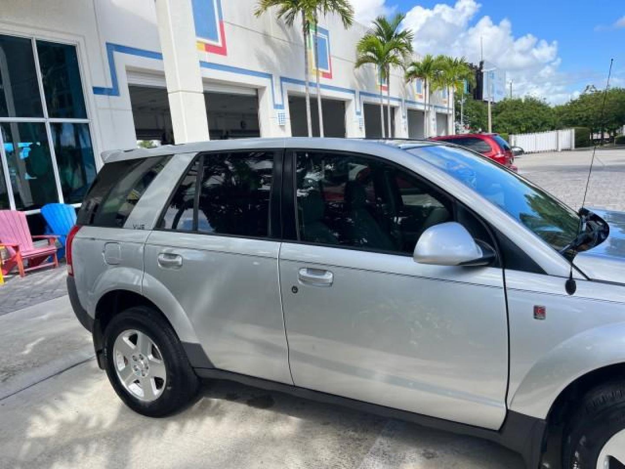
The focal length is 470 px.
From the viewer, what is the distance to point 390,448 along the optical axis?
2.67 meters

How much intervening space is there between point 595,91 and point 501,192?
5814 centimetres

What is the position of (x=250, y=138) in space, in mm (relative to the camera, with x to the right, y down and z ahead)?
(-393, -603, 2951)

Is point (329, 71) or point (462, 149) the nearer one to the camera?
point (462, 149)

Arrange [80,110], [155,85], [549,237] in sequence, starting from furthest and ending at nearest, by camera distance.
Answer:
[155,85], [80,110], [549,237]

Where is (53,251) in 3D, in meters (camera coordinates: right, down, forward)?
(-4.22, 0.27, 7.63)

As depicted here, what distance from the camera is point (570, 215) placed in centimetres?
269

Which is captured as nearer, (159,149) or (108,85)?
(159,149)

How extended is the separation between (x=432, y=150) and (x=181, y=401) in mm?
2221

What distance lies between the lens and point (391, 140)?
271cm

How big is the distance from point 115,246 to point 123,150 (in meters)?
0.86

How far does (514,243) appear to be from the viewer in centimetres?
200

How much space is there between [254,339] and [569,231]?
5.77ft

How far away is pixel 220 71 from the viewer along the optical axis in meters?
12.3

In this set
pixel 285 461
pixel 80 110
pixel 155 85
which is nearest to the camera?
pixel 285 461

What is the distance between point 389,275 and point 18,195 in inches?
337

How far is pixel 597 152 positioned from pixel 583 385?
1370 inches

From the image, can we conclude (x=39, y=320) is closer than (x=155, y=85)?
Yes

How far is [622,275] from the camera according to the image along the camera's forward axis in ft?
6.01

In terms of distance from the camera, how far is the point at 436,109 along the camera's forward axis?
31.1 metres

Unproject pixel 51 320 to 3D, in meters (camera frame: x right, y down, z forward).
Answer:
(-2.97, 0.98, 5.34)

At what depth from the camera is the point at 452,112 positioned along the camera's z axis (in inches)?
1334

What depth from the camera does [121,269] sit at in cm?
306
